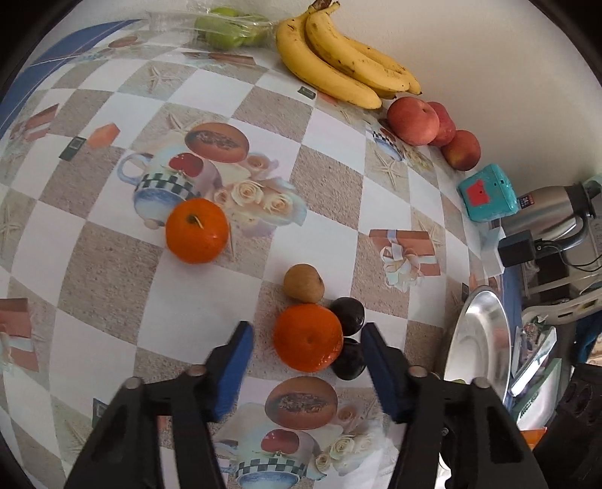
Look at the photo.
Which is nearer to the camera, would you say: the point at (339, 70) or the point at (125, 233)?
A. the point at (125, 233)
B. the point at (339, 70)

A.

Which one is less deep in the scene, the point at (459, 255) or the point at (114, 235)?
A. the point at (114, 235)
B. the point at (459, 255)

A.

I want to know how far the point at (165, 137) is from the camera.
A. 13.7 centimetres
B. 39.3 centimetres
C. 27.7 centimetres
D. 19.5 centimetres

A.

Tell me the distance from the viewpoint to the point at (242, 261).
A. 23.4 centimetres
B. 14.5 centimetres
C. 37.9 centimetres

B.

